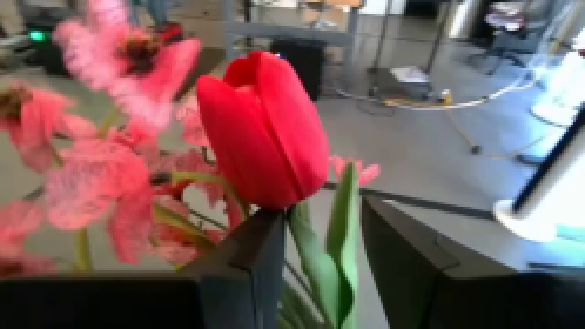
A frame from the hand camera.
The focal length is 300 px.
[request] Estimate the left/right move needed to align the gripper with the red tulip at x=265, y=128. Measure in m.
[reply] left: 0.019
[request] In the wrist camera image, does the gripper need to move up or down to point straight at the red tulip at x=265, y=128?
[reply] up
